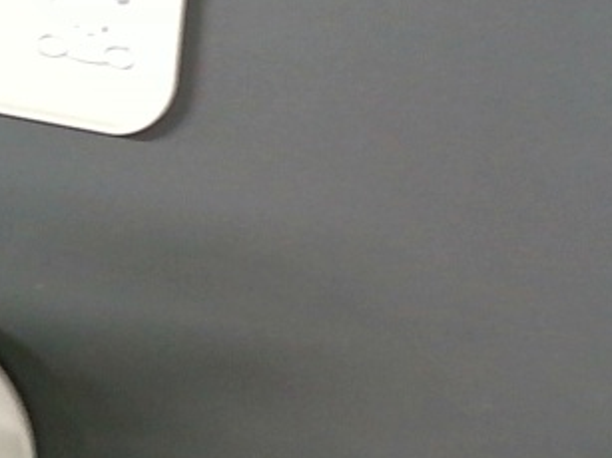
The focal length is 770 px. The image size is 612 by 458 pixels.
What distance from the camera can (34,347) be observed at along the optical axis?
0.50 m

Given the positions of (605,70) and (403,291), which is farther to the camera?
(403,291)

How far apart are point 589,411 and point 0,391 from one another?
36.1 cm

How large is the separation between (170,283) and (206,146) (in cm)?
8.5

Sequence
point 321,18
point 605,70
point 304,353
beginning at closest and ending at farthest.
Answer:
point 605,70 < point 321,18 < point 304,353

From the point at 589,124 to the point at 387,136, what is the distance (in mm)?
106

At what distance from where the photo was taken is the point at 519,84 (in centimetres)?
40.0

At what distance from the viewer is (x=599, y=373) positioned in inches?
16.23

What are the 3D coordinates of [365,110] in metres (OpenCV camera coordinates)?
(0.033, -0.064, 0.422)

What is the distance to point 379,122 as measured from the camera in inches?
16.57

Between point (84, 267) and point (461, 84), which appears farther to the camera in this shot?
point (84, 267)

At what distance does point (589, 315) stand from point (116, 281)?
0.28 m

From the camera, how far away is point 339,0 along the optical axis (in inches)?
16.38

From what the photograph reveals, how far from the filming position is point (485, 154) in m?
0.41

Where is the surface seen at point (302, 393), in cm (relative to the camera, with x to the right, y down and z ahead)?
(-0.2, 9.8, 45.8)

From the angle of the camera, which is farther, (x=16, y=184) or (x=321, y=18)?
(x=16, y=184)

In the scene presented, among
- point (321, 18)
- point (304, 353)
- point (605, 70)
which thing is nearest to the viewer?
point (605, 70)

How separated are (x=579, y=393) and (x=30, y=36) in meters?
0.37

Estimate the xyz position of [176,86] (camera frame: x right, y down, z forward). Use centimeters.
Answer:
(-7.2, -7.9, 44.6)

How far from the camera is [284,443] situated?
0.47 meters

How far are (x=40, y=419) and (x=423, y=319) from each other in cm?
25.8

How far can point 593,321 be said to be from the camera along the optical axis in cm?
40.9

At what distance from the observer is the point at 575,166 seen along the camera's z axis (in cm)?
39.9
